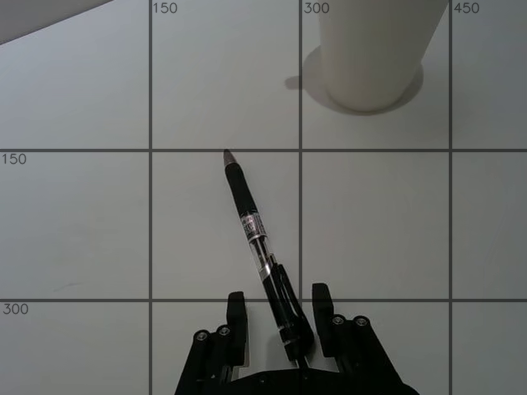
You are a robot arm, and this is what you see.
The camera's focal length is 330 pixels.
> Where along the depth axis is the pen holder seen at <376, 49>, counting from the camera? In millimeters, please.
187
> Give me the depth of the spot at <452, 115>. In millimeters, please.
222
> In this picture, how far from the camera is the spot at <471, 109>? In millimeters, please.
222
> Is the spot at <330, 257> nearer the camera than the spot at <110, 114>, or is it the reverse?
spot at <330, 257>
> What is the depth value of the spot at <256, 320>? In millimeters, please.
179
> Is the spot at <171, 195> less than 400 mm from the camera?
yes
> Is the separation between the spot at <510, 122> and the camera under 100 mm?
no
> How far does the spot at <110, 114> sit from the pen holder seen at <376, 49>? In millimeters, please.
188
